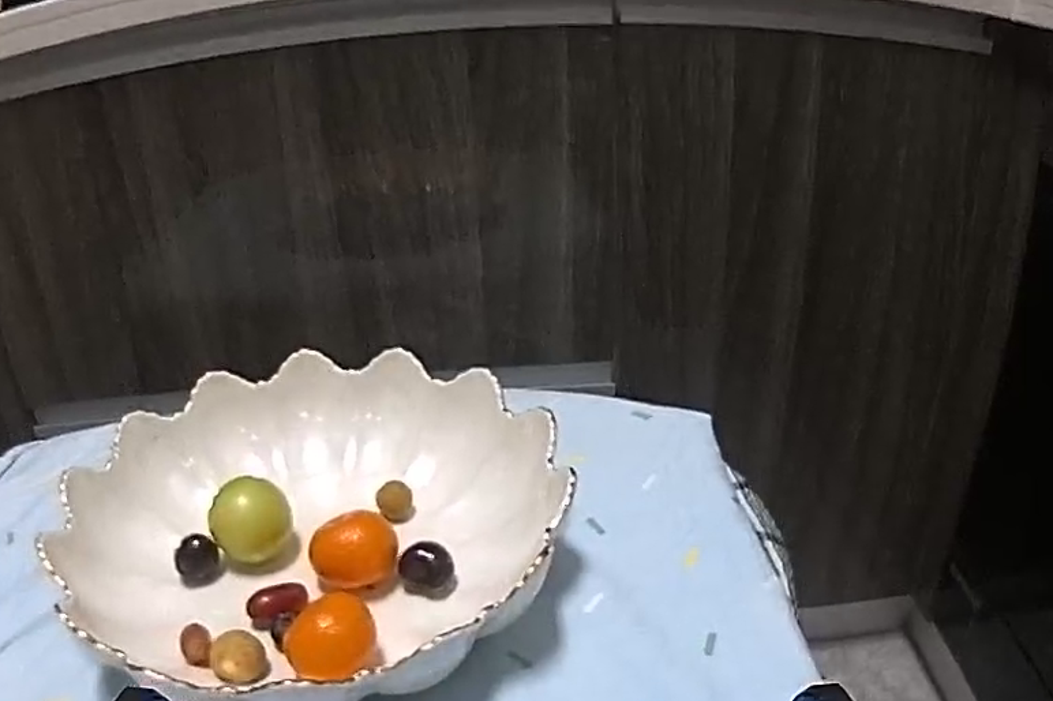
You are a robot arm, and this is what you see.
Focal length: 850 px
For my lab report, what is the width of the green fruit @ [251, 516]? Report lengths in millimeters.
50 millimeters
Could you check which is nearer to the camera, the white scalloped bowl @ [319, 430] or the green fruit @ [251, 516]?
the green fruit
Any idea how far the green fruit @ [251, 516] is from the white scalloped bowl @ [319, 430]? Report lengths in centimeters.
10.5 centimeters
